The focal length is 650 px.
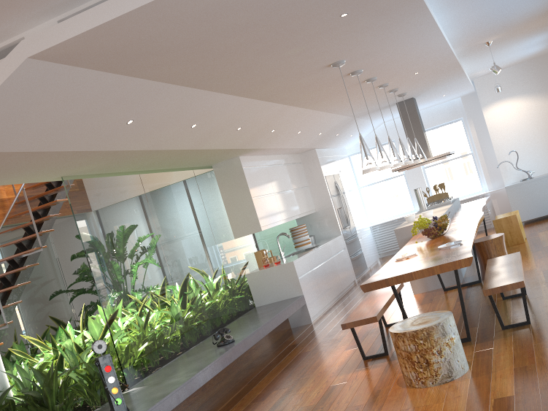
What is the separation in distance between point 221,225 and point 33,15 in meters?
4.99

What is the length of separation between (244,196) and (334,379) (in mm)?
3463

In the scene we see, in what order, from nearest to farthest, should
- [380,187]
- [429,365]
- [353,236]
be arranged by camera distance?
[429,365], [353,236], [380,187]

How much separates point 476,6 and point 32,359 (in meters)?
5.21

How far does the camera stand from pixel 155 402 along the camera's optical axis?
4.74 meters

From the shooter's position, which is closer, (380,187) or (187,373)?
(187,373)

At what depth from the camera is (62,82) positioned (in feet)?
12.2

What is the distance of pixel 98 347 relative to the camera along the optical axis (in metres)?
4.73

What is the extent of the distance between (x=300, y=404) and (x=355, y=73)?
3154 mm

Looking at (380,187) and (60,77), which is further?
(380,187)

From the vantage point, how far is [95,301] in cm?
935

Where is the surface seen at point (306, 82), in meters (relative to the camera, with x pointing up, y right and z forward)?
(1.15, 0.30, 6.09)

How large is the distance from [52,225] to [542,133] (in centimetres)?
816

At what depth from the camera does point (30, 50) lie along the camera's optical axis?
328 centimetres

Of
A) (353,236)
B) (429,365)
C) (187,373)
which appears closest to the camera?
(429,365)

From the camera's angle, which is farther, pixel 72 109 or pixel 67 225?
pixel 67 225

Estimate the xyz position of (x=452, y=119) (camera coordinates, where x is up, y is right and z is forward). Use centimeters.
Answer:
(163, 337, 1214)

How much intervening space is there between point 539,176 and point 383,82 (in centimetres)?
491

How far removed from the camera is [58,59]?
3444mm

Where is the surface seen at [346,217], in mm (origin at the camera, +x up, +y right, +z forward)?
(-196, 1227, 10820)

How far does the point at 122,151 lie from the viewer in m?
5.26

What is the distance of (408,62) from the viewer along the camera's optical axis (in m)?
6.63

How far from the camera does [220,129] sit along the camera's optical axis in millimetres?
6315
